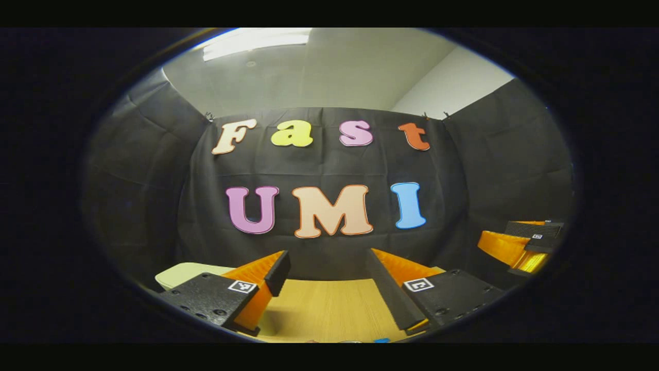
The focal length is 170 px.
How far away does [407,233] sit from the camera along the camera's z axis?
681 mm

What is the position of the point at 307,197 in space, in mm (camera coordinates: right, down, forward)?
(-98, 49, 723)

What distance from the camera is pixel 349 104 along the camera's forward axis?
2.375 meters

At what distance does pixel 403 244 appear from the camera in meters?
0.677

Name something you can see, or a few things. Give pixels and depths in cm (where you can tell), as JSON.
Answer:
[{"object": "black cloth wall", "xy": [329, 165], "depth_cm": 80.4}, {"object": "wooden desktop", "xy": [324, 309], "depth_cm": 46.3}, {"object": "garbage bin", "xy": [183, 272]}]

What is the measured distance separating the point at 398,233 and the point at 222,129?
1326 mm

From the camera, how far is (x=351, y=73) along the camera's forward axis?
1785 millimetres

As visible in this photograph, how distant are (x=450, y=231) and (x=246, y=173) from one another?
112.2 centimetres

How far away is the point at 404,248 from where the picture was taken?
67.2 centimetres

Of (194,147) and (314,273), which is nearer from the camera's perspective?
(314,273)

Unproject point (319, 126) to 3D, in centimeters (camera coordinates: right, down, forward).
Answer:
(-5.7, -41.7, 91.5)

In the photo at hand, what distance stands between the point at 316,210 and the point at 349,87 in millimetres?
2369

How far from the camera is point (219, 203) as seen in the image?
721 mm

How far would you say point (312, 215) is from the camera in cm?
70.3

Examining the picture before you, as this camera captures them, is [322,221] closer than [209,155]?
Yes

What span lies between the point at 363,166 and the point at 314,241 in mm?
470

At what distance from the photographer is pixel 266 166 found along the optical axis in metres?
0.784
